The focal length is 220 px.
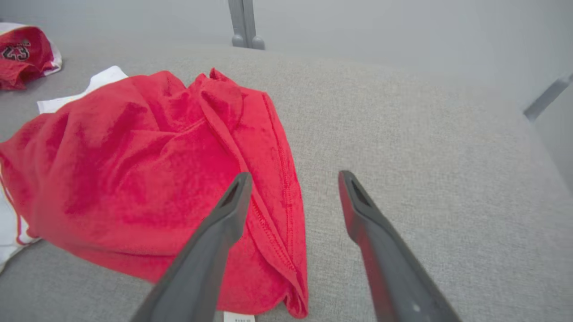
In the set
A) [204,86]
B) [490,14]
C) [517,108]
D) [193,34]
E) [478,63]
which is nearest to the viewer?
[204,86]

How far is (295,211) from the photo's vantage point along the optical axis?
8.53 inches

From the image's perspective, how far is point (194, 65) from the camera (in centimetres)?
36.9

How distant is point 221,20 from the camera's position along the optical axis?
696mm

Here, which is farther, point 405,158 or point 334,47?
point 334,47

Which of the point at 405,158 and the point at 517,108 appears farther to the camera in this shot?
the point at 517,108

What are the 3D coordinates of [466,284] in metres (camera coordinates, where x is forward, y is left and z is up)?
(0.186, -0.157, -0.108)

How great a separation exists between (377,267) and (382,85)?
34.5 centimetres

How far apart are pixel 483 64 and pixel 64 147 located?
0.94 m

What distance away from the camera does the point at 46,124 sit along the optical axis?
7.56 inches

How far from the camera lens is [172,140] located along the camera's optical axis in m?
0.21

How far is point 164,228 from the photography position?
0.608 feet

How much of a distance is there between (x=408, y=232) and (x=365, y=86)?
0.23 metres

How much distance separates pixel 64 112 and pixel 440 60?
85.7cm

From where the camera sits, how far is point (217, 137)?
0.23 metres

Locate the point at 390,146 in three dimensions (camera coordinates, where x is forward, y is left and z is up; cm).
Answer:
(26.9, -12.7, 1.6)

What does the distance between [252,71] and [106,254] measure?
304 mm

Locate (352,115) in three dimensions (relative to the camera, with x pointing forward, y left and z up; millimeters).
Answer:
(299, -90, 60)

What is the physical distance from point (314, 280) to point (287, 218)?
0.190 feet

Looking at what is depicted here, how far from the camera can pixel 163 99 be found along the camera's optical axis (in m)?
0.26

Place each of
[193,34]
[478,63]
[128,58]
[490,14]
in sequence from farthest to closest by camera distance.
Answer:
[193,34], [478,63], [490,14], [128,58]

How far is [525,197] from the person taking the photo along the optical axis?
237 mm

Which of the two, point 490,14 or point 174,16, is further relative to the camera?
point 174,16
